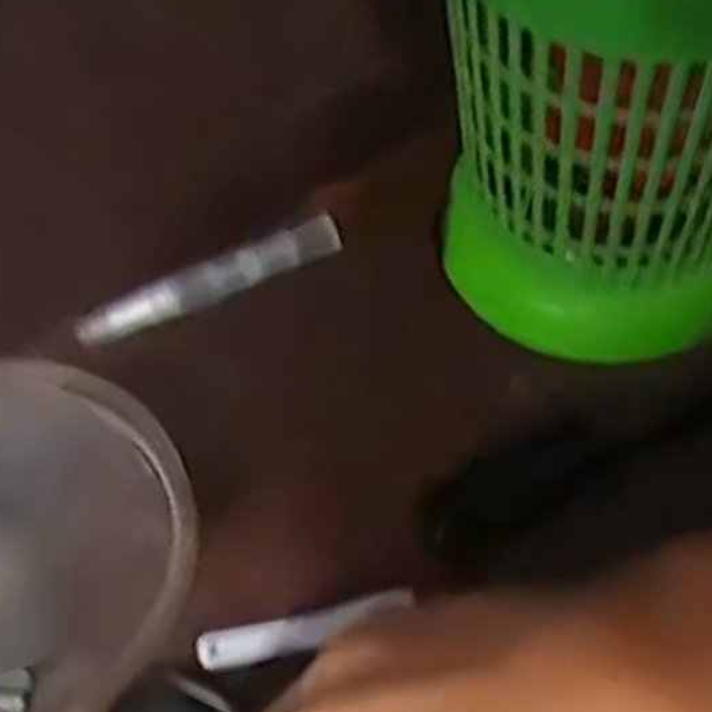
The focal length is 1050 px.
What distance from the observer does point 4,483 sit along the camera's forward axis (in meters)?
0.347

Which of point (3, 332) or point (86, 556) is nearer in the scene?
point (86, 556)

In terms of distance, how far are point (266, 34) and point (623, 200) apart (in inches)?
5.49

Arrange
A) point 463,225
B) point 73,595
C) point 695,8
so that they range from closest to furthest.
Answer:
1. point 695,8
2. point 73,595
3. point 463,225

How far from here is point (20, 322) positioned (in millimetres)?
379

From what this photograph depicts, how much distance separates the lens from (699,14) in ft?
0.828

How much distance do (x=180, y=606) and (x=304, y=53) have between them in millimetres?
192

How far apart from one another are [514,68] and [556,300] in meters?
0.093

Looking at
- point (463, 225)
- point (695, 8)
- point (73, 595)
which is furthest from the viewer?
point (463, 225)

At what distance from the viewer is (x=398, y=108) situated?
0.397 meters

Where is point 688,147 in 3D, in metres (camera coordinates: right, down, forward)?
(0.092, -0.056, 0.293)

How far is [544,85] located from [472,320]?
105 millimetres

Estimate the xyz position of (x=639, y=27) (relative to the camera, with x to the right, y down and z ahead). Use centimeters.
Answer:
(6.8, -7.6, 25.8)

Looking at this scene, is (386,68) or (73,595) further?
(386,68)

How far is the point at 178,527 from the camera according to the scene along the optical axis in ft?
1.083

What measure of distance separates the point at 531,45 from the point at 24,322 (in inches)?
7.78

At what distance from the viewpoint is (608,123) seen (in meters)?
0.287

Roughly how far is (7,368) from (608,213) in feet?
0.661

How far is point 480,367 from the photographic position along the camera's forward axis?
0.361 m

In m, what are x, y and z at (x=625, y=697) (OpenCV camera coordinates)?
(0.053, 0.067, 0.195)

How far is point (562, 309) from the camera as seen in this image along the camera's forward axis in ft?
1.195

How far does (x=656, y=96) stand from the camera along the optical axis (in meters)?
0.275
